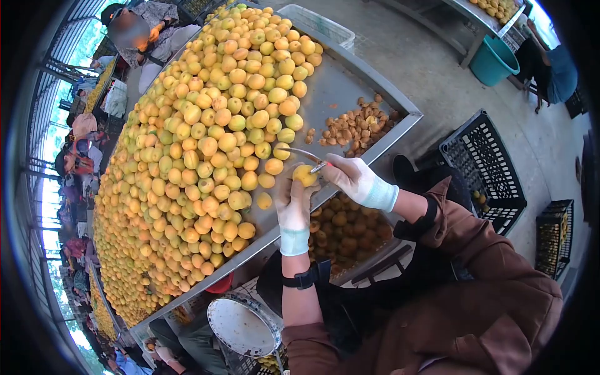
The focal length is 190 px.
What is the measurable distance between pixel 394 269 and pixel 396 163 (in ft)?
1.504

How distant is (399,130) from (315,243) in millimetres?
450

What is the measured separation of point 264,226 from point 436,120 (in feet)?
2.970

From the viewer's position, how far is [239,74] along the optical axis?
0.428 metres

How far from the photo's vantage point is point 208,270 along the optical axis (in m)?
0.442

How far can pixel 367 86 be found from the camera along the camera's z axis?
457mm

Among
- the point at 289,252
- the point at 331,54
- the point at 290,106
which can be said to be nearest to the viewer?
the point at 289,252

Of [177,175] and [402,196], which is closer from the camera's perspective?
[402,196]

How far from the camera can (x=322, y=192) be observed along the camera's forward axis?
40.7 centimetres

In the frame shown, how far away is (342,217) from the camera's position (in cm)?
61.5

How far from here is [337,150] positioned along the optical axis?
1.503 feet

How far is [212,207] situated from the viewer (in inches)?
16.23

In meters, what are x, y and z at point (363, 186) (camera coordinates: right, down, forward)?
(0.093, 0.013, 0.294)

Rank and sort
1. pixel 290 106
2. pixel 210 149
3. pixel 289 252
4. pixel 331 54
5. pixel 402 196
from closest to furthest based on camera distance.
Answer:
pixel 402 196
pixel 289 252
pixel 210 149
pixel 290 106
pixel 331 54

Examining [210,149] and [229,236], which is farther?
[229,236]

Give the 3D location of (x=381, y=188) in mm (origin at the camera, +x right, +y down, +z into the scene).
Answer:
(127, 17, 297)

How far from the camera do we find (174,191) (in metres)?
0.424

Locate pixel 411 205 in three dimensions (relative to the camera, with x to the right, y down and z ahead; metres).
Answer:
(0.184, 0.047, 0.289)

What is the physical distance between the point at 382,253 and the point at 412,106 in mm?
418

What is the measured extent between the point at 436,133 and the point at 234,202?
91.2cm

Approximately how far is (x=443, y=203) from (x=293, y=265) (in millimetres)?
303

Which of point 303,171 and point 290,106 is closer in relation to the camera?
point 303,171

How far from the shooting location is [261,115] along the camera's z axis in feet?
1.421
